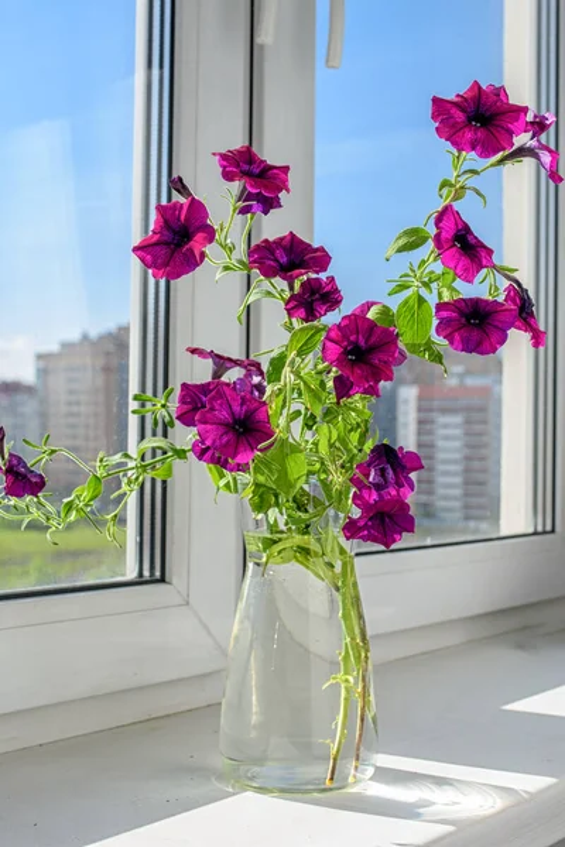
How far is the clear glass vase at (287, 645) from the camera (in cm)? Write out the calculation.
Edges: (262, 529), (244, 787)
Actual size: about 19.0 cm
Size in pixels = sqrt((262 - 244)^2 + (787 - 529)^2) = 259 px
Focal length: about 1130 px
Depth = focal length * actual size / size in pixels = 1130 * 19.0 / 259 = 82.9 cm
